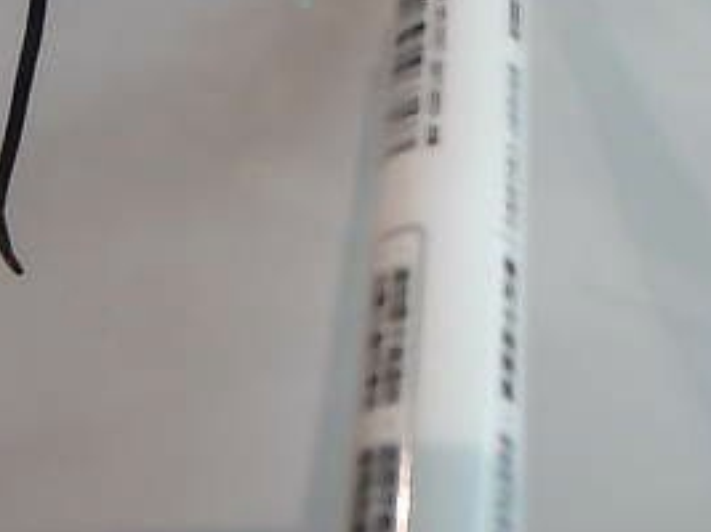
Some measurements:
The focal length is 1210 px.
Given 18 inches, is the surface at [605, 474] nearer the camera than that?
Yes.
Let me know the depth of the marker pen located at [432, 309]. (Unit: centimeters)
10.8 centimeters from the camera.
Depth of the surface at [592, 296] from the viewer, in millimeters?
About 171 millimeters.
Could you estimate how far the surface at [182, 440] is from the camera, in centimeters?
The surface at [182, 440] sits about 21.4 centimeters away.
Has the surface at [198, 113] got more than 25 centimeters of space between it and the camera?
No.
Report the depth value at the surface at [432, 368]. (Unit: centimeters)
I'd estimate 10.5 centimeters.
